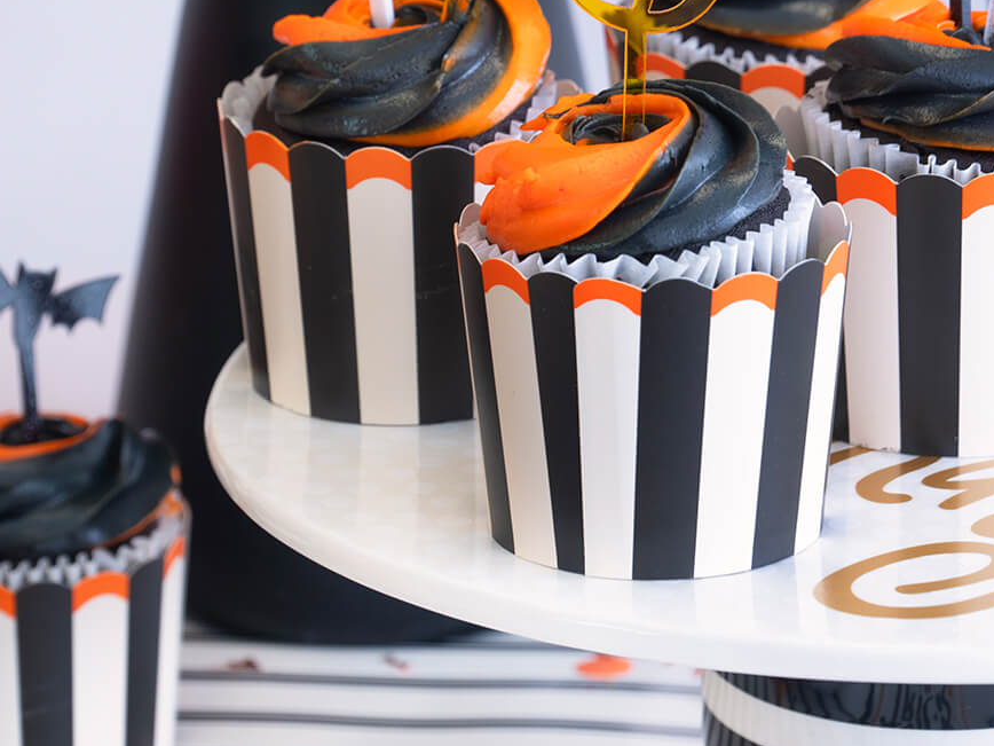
The estimated depth of the black frosting swirl at (969, 89) from the camera is 19.4 inches.
Comparing how far the black vase at (189, 190) and the white pleated cupcake liner at (685, 265) are from the camera, the nearer is the white pleated cupcake liner.
The z-distance from the camera to the orange frosting swirl at (632, 177) is 18.1 inches.
Pixel (614, 497) has a depth from the camera of 18.0 inches.
The picture puts the cupcake at (653, 335) at a depth of 17.8 inches.
From where the picture was taken, pixel (900, 342) is about 19.8 inches away.
Pixel (760, 492) lies at roughly 18.1 inches from the camera.
A string stretched from the cupcake at (653, 335) to the black frosting swirl at (969, 89) would measure 3.2 inches.
